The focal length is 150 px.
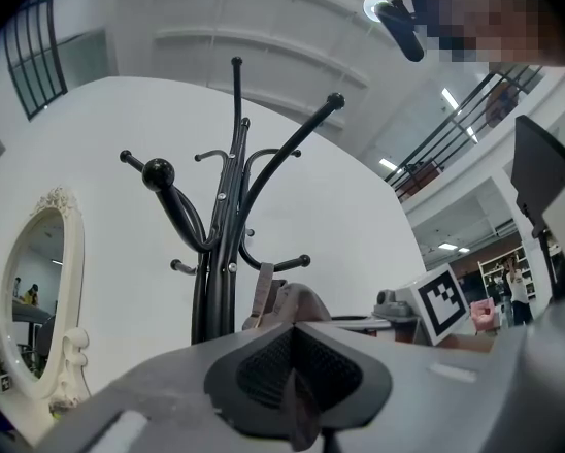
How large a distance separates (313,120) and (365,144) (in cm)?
466.2

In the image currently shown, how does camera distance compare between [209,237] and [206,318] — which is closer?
[206,318]

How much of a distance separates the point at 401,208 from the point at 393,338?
1.120 m

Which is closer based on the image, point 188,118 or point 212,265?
point 212,265

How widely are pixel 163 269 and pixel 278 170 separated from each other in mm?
548

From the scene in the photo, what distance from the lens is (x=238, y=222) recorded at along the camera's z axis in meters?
0.195

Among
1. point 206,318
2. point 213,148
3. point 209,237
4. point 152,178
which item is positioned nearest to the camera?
point 152,178

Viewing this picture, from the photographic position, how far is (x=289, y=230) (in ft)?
1.666

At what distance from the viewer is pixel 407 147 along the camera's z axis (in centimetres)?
387.5

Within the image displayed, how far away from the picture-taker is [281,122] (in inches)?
36.45

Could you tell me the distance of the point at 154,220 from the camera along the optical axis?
36.7 cm

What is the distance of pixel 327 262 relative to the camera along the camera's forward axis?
49.4cm

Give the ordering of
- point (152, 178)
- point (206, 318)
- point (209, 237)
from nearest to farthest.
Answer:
point (152, 178) → point (206, 318) → point (209, 237)

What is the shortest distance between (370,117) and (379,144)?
3.095ft

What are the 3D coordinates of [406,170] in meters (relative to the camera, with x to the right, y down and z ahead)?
(2.616, -1.232, 2.730)

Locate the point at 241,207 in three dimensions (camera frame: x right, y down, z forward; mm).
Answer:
(-52, -24, 197)

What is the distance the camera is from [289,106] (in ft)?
12.450

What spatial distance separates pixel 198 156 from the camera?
39.5 cm

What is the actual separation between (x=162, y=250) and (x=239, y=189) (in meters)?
0.282

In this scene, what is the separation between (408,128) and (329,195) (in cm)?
511.8

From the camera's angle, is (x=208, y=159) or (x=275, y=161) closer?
(x=275, y=161)

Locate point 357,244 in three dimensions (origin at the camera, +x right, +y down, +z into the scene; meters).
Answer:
(0.300, 0.067, 0.586)

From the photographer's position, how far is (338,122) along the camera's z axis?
4093 mm
